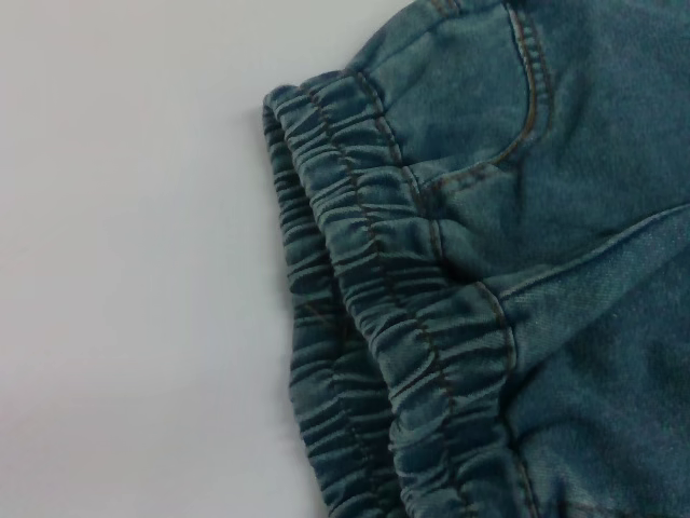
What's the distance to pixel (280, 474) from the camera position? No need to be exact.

9 in

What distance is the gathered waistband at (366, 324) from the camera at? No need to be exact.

9 in

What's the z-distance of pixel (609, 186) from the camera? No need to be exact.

10 in

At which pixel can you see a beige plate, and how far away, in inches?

This image doesn't seem to have a beige plate in it.

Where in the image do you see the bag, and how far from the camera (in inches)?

I don't see the bag anywhere in the frame.

